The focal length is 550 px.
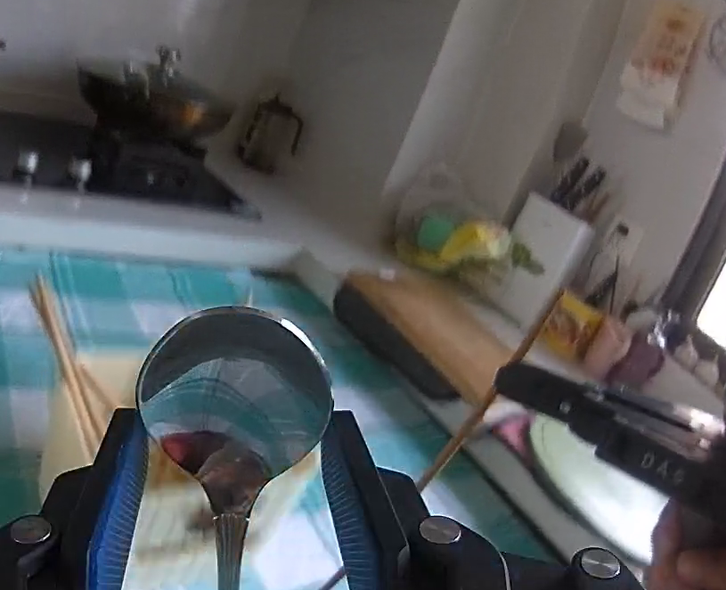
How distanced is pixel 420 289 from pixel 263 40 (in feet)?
2.570

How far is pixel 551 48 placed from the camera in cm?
104.3

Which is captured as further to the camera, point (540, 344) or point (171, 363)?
point (540, 344)

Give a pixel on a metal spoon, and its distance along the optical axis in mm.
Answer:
(236, 387), 121 mm

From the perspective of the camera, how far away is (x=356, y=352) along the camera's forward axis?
2.652ft

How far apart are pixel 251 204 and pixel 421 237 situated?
0.338 meters

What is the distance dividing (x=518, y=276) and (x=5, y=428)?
957 millimetres

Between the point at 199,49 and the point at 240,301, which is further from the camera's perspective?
the point at 199,49

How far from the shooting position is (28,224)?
1.993 feet

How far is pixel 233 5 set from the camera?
1.176 meters

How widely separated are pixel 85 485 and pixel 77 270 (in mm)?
639

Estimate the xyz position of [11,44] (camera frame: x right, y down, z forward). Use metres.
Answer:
(-0.706, -0.538, 0.892)

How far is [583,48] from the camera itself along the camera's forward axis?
1028 mm

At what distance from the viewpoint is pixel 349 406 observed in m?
0.668

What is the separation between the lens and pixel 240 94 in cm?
131.7

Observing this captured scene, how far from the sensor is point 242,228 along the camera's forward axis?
891 mm

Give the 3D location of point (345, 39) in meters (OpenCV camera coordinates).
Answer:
(-0.019, -0.595, 1.202)

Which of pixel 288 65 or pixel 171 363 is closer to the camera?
pixel 171 363

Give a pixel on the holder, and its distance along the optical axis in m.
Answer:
[61,454], 0.304 m
